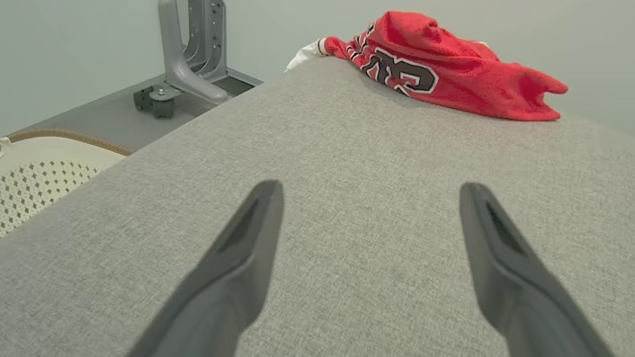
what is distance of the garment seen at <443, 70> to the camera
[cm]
roughly 38.2 cm
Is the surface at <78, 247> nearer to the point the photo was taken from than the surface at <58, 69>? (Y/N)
Y
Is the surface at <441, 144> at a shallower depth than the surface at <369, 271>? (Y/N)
N
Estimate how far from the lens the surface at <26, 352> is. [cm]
roughly 21.0 cm
